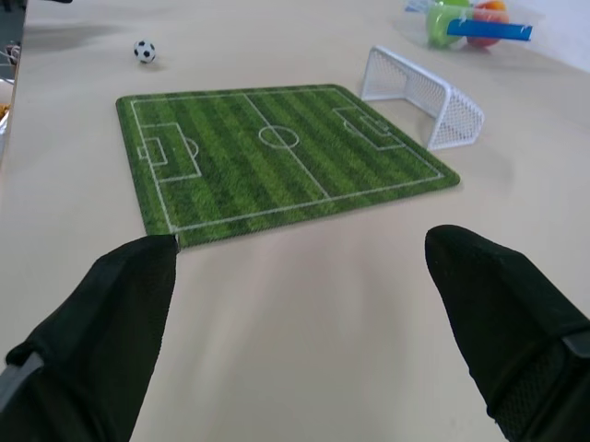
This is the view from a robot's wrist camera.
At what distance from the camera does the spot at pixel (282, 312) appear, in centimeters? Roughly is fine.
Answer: 17 cm
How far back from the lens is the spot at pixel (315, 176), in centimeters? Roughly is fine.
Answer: 27 cm
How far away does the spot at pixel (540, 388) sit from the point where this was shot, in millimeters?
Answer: 61 mm
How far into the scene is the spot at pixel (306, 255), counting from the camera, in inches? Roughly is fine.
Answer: 8 in
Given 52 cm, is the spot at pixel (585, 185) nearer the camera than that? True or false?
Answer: true
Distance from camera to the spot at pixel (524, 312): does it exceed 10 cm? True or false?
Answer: false
